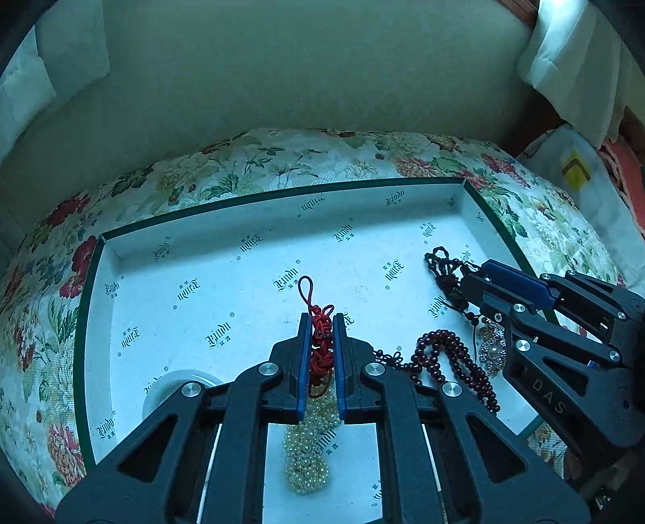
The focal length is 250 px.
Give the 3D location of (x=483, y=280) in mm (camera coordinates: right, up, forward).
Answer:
(98, -12, 127)

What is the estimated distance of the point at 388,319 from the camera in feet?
0.514

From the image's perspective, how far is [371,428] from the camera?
0.117 metres

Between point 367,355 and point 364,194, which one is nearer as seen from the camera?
point 367,355

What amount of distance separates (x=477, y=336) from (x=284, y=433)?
0.474 feet

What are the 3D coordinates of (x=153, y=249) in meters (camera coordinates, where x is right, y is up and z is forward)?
(-0.136, 0.009, 0.166)

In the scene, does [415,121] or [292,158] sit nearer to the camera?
[292,158]

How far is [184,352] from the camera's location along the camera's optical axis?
0.434 ft

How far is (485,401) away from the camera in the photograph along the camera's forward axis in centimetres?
11.5

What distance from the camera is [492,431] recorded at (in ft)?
0.145

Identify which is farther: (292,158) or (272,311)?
(292,158)

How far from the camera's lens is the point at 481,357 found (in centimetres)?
14.0

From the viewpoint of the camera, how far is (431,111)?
403 millimetres

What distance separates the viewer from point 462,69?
32.7 centimetres

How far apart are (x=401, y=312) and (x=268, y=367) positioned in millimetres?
108

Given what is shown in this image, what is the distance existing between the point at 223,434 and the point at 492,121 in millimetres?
720

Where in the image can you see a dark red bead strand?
[451,358]

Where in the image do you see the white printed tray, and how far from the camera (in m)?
[241, 225], 0.179 m

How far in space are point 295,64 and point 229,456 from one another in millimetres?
412
